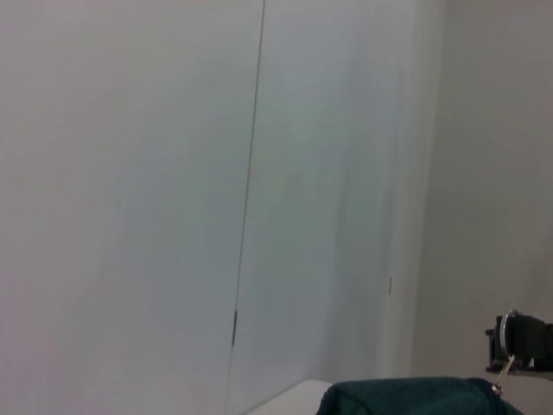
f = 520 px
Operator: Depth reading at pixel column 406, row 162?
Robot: About 140.2 cm.
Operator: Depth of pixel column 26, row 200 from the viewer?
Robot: About 39.1 cm.
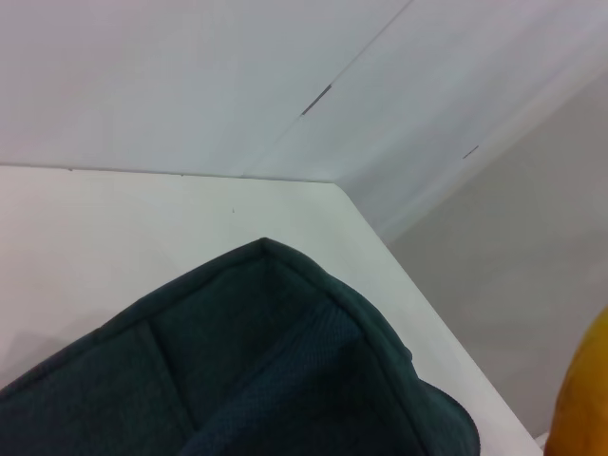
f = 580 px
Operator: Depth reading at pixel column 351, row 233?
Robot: About 80.4 cm.
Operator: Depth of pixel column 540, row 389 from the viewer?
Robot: About 164.9 cm.
